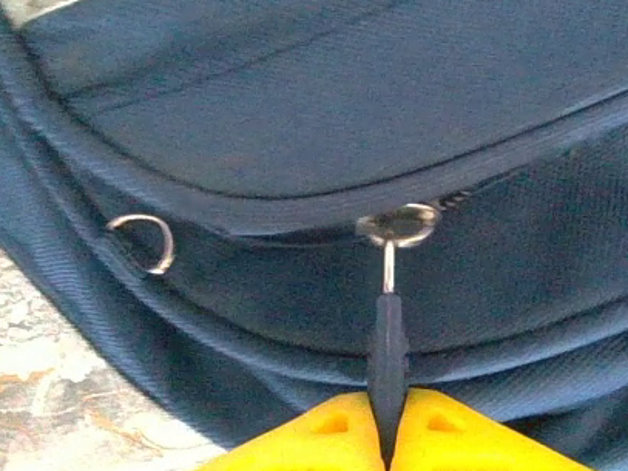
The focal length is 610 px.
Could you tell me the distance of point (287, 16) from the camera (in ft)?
0.306

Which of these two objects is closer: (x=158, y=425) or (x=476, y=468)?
(x=476, y=468)

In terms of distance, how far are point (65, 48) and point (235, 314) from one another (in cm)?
5.2

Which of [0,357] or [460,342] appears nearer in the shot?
[460,342]

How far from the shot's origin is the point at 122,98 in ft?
0.323

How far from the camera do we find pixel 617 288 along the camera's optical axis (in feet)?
0.328

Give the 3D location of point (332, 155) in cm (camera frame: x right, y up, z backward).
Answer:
(0.3, 1.2, -9.4)

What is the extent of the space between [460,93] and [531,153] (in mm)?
14

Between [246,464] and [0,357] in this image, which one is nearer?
[246,464]

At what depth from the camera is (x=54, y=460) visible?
197 millimetres

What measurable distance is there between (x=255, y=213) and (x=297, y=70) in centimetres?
2.3

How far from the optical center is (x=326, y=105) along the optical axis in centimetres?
9.4

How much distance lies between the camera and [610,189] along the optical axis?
10.3 centimetres

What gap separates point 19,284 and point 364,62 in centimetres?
15.7

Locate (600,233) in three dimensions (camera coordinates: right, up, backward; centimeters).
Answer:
(5.1, 0.0, -10.3)

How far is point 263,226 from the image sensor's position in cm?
9.4

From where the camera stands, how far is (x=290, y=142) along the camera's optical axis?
9.5 cm
